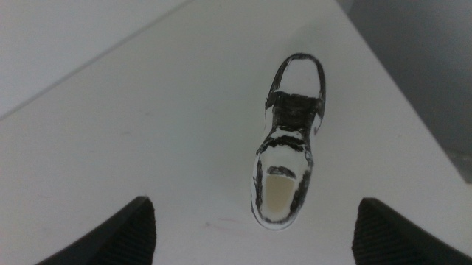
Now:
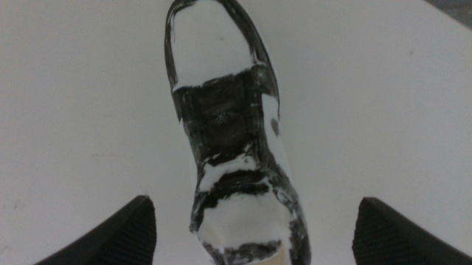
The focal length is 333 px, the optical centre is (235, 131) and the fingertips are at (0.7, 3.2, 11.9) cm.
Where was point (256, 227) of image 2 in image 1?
[289, 163]
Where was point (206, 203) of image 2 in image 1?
[271, 143]
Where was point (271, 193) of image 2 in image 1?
[303, 152]
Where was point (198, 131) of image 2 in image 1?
[279, 113]
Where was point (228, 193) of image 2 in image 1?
[283, 143]
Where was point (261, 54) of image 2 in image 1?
[323, 96]
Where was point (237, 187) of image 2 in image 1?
[288, 142]
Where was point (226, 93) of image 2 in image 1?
[300, 103]
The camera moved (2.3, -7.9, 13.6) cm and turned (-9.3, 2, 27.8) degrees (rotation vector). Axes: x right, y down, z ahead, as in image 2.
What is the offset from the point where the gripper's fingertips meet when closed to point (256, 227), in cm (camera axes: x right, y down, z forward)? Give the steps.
In image 1: (289, 163)
Lens distortion: small
Corrected for the turn = (289, 163) rotated by (9.3, -2, -27.8) degrees = (274, 85)
Disparity in y = 85 - 227 = -142 px
Pixels from centre = 85 - 131 = -46 px
Depth = (focal length * move down - pixels from centre * move ahead) / disparity = (333 * (-7.9) - (-46) * 13.6) / (-142) = (-2630.7 - (-625.6)) / (-142) = -2005.1 / (-142) = 14.1 cm
Right of the camera = (x - centre x) * depth / focal length = (256 - 235) * 14.1 / 333 = 0.9 cm
Down from the camera = (y - centre y) * depth / focal length = (227 - 131) * 14.1 / 333 = 4.1 cm
From the fingertips = (right, down, depth) - fingertips = (0.9, 4.1, 14.1) - (0.7, 3.2, 11.9) = (0.2, 0.9, 2.2) cm
If I closed now, would that point be between the fingertips? no
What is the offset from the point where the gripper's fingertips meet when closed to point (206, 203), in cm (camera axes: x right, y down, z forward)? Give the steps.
In image 1: (271, 143)
Lens distortion: small
Corrected for the turn = (271, 143) rotated by (9.3, -2, -27.8) degrees = (249, 75)
Disparity in y = 75 - 203 = -128 px
Pixels from centre = 75 - 131 = -56 px
Depth = (focal length * move down - pixels from centre * move ahead) / disparity = (333 * (-7.9) - (-56) * 13.6) / (-128) = (-2630.7 - (-761.6)) / (-128) = -1869.1 / (-128) = 14.6 cm
Right of the camera = (x - centre x) * depth / focal length = (206 - 235) * 14.6 / 333 = -1.3 cm
Down from the camera = (y - centre y) * depth / focal length = (203 - 131) * 14.6 / 333 = 3.2 cm
From the fingertips = (right, down, depth) - fingertips = (-1.3, 3.2, 14.6) - (0.7, 3.2, 11.9) = (-2.0, 0.0, 2.7) cm
If I closed now, would that point be between the fingertips? no
